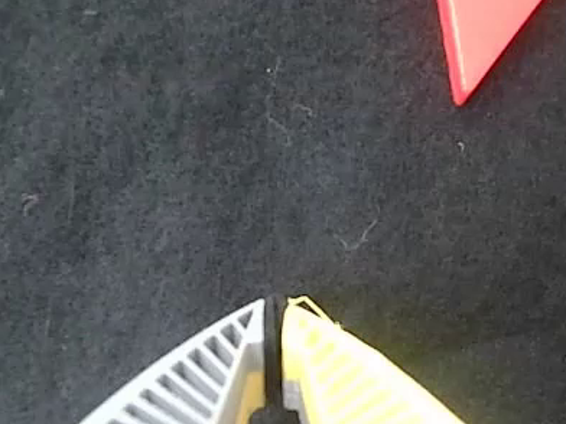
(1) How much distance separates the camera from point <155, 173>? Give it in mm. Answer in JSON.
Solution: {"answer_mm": 138}
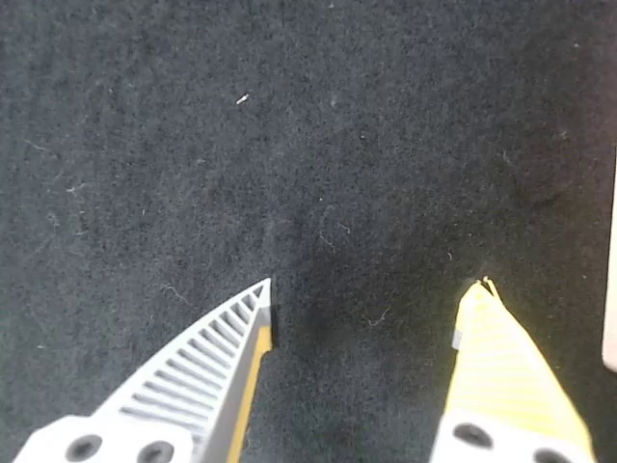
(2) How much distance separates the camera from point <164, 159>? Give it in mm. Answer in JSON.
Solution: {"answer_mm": 141}
